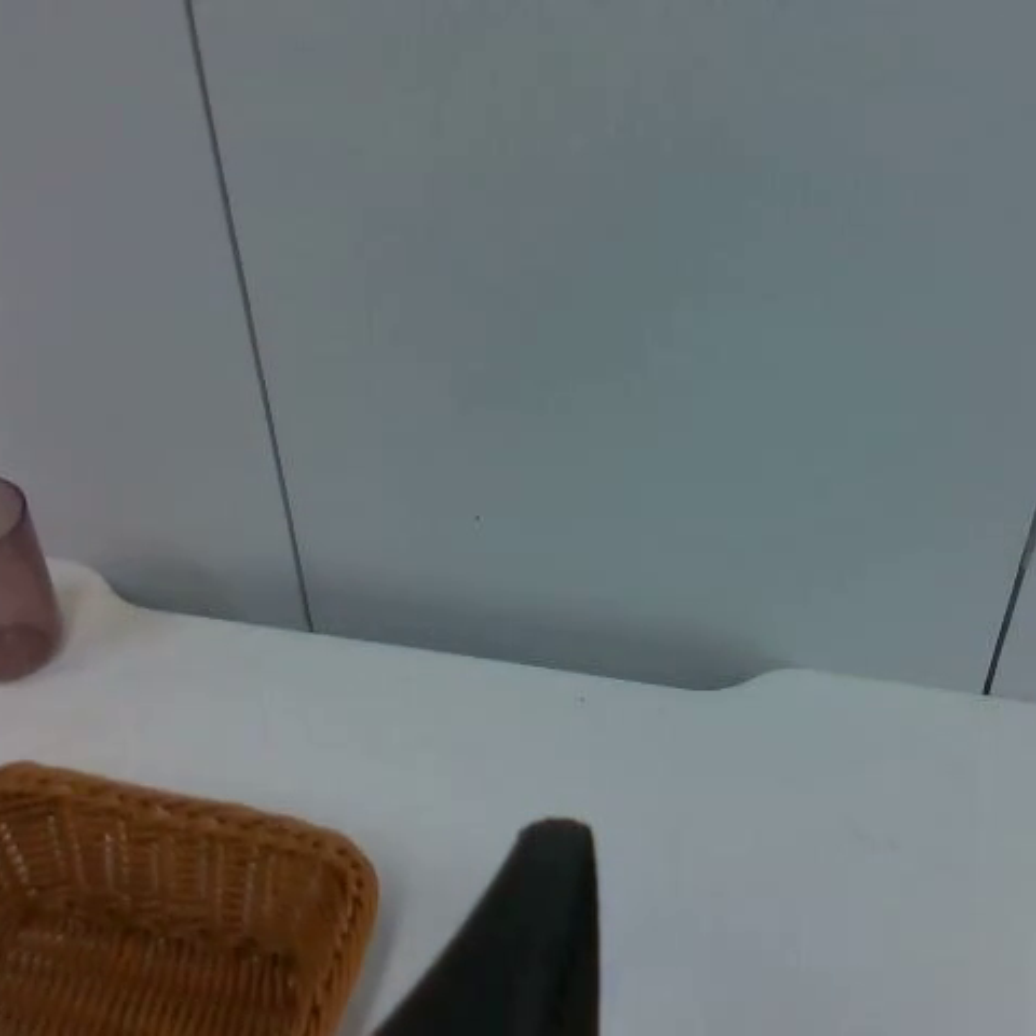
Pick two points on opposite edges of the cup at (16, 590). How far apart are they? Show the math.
Actual size ≈ 10.7 cm
Endpoints: (16, 486), (16, 678)
Size in pixels = 678 - 486 = 192 px
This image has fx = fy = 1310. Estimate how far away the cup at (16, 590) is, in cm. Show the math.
Depth = focal length * actual size / size in pixels = 1310 * 10.7 / 192 = 73.0 cm
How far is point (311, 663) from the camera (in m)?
0.749
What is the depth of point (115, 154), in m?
0.608
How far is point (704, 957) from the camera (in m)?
0.615
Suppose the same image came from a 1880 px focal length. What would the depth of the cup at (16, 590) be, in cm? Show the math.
Depth = focal length * actual size / size in pixels = 1880 * 10.7 / 192 = 104.8 cm
